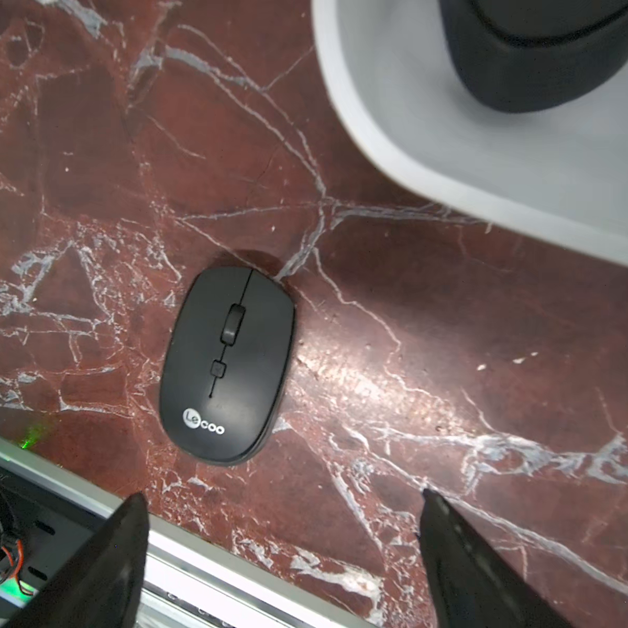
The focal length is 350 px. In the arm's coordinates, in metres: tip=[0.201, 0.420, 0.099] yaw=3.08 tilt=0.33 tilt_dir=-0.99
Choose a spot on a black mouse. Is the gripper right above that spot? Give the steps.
Black mouse: at (233, 332)
Where the gripper would land: (320, 383)
Error right in the picture ≈ -0.037 m
Error up in the picture ≈ 0.029 m
Picture right, in the arm's axes = (cos(yaw), sin(yaw)) = (cos(3.08), sin(3.08)) = (-0.998, 0.062)
Picture up, in the arm's axes = (-sin(yaw), cos(yaw)) = (-0.062, -0.998)
Move = error right × picture right + error up × picture up = -0.037 × (-0.998, 0.062) + 0.029 × (-0.062, -0.998) = (0.035, -0.031) m
Target = tip + move = (0.201, 0.420) + (0.035, -0.031) = (0.236, 0.389) m
Length of the move = √(0.035² + (-0.031)²) = 0.047 m
Lined up (within 0.02 m)? 0.047 ≥ 0.02, so no
